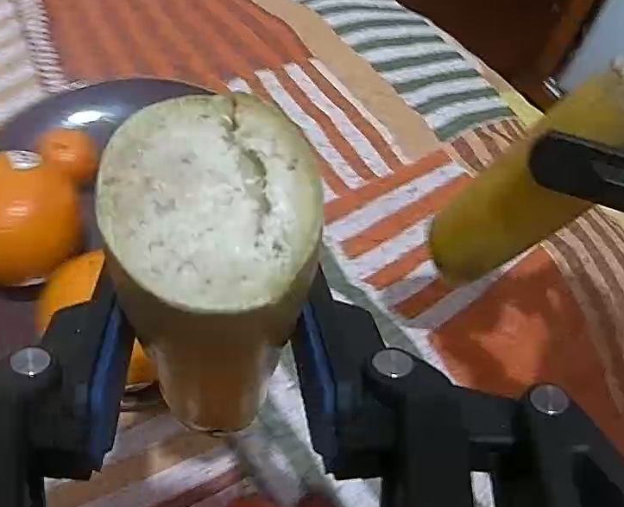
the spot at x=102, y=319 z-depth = 91 mm
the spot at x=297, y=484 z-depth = 223 mm
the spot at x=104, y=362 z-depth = 83 mm
